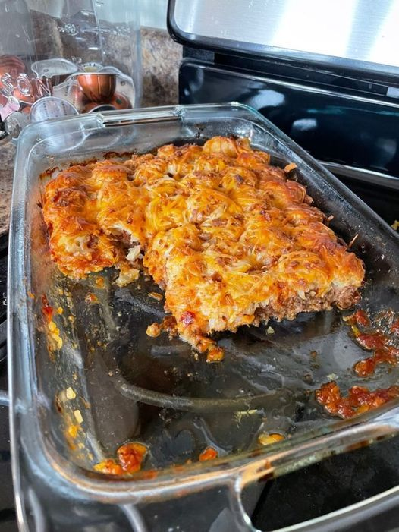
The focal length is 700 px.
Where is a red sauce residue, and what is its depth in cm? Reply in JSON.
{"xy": [124, 460], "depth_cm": 36.0}
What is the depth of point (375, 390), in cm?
39.5
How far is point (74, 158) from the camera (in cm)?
50.9
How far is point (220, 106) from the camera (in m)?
0.528
